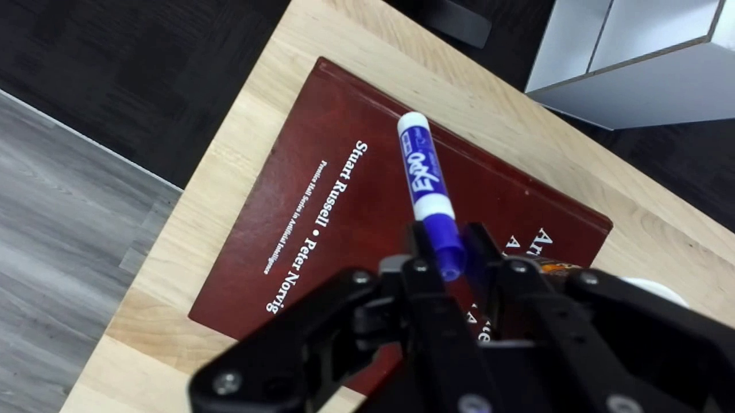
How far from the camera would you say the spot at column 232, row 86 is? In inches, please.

44.4 inches

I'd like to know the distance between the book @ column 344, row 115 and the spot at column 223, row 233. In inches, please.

5.1 inches

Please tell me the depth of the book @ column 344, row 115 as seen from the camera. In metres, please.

0.280 metres

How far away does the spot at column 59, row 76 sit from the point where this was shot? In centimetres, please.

109.1 centimetres

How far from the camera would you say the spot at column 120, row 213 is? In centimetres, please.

115.2 centimetres

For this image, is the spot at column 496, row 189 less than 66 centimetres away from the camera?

yes

